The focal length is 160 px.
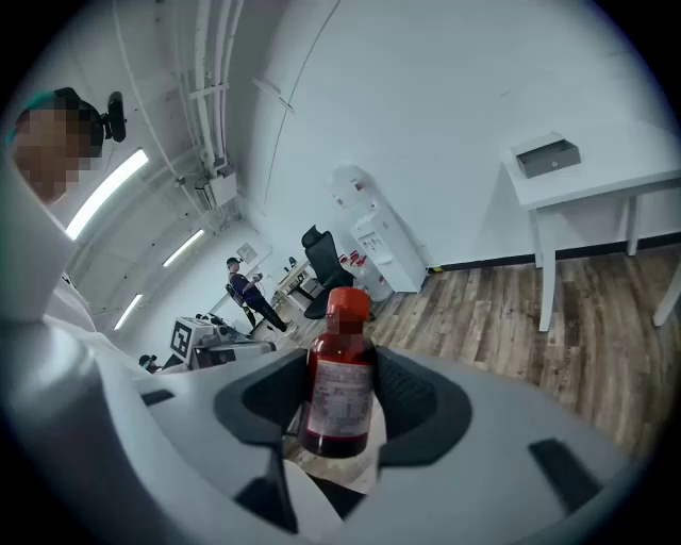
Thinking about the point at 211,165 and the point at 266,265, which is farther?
the point at 266,265

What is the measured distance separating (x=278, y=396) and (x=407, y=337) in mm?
1217

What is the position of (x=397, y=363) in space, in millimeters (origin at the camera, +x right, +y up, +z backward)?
(28, -47, -72)

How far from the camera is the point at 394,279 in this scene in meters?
1.378

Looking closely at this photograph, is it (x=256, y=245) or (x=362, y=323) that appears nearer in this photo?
(x=362, y=323)

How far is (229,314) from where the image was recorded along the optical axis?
3.415m

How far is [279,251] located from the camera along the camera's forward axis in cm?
363.2

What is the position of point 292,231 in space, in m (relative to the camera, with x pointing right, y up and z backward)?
(-0.796, 0.632, -2.508)

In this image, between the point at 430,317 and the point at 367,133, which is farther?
the point at 430,317

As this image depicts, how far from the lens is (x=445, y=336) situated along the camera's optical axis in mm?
887

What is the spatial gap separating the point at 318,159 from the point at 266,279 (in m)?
3.228

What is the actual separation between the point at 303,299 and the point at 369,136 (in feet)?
6.950

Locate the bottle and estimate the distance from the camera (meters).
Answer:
(341, 378), 0.082 meters

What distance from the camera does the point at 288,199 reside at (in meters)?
1.939

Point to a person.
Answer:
[247,288]

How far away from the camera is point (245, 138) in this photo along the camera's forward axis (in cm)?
150.0

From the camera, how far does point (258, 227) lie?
11.149ft

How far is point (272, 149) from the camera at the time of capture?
143.1cm

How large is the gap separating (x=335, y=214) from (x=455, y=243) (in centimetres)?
115.5
